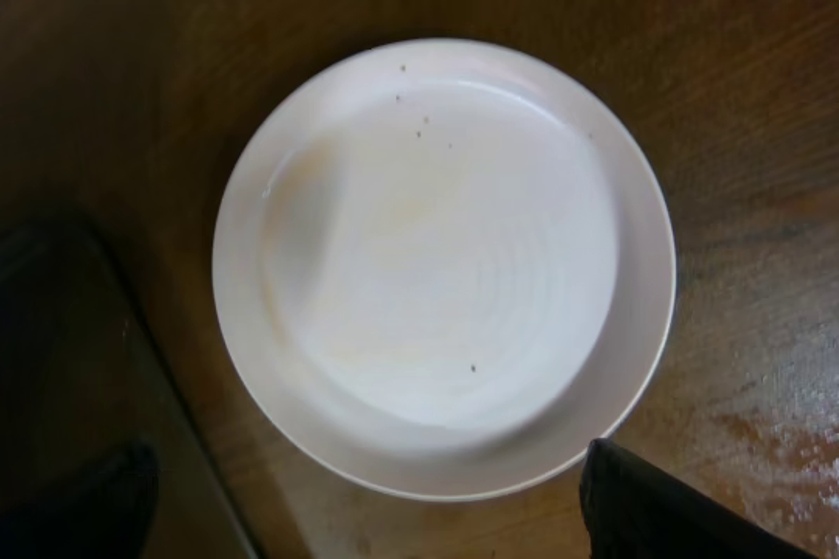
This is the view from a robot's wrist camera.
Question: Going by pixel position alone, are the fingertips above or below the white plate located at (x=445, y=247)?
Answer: Below

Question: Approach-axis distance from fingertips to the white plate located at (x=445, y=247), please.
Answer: 143 mm

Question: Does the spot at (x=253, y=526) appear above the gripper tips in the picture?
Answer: Nope

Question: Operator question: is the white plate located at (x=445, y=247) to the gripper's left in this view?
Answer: Nope

